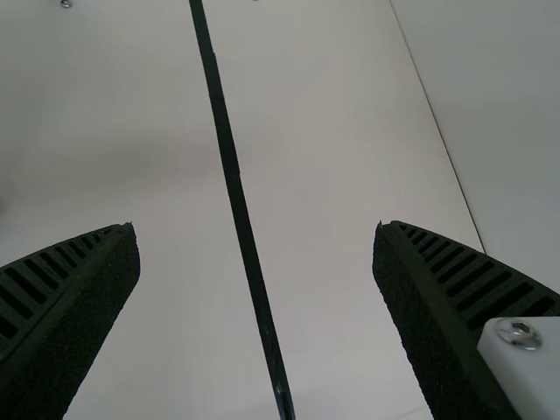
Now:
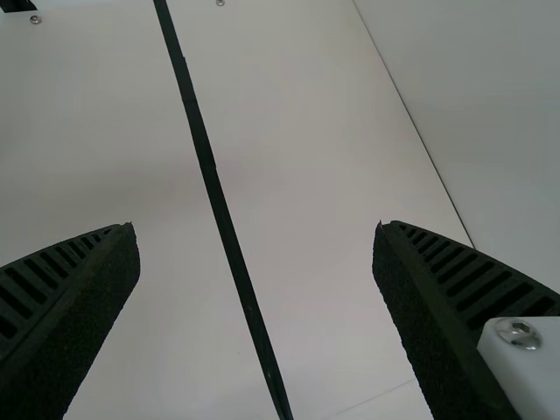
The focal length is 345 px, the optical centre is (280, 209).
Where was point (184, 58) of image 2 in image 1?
[214, 54]
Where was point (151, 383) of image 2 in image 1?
[161, 390]
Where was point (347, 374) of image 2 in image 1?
[356, 396]
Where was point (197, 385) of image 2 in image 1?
[206, 396]
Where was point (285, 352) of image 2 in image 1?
[296, 369]
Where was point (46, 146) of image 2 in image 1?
[70, 138]
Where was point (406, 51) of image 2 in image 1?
[444, 67]
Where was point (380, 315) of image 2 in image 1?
[393, 339]
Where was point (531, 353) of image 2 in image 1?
on the gripper
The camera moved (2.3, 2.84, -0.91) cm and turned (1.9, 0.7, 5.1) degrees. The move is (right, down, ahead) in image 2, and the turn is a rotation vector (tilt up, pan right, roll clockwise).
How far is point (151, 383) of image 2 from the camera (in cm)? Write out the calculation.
Match in image 1: (161, 390)
Lens distortion: small
Without the rotation = (161, 390) rotated by (-1.9, -0.7, -5.1) degrees = (171, 416)
Parallax in y = 416 - 383 = 33 px
Pixels from centre = 416 - 209 = 207 px
Depth = (focal length * move down - pixels from centre * move ahead) / parallax = (345 * 2.84 - 207 * (-0.91)) / 33 = (979.8 - (-188.37)) / 33 = 1168.17 / 33 = 35.4 cm
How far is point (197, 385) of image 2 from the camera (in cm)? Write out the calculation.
Match in image 1: (206, 396)
Lens distortion: small
Without the rotation = (206, 396) rotated by (-1.9, -0.7, -5.1) degrees = (218, 418)
Parallax in y = 418 - 385 = 33 px
Pixels from centre = 418 - 209 = 209 px
Depth = (focal length * move down - pixels from centre * move ahead) / parallax = (345 * 2.84 - 209 * (-0.91)) / 33 = (979.8 - (-190.19)) / 33 = 1169.99 / 33 = 35.5 cm
